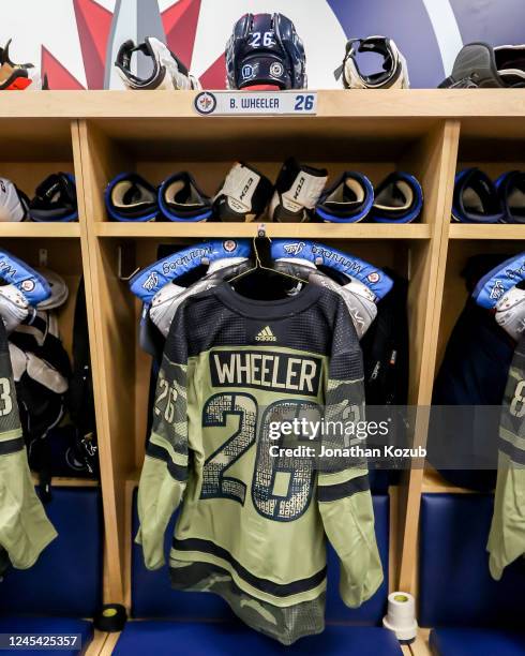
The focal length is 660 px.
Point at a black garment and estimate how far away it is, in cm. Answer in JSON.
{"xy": [470, 384], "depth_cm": 180.6}
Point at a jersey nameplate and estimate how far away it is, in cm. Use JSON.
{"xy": [255, 103], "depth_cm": 156.2}
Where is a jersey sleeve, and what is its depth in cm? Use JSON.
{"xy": [347, 474], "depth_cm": 155.7}
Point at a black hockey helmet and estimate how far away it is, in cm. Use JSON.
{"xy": [265, 54], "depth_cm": 162.9}
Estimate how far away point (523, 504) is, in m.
1.573
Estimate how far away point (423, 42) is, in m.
2.009
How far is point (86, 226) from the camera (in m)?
1.645
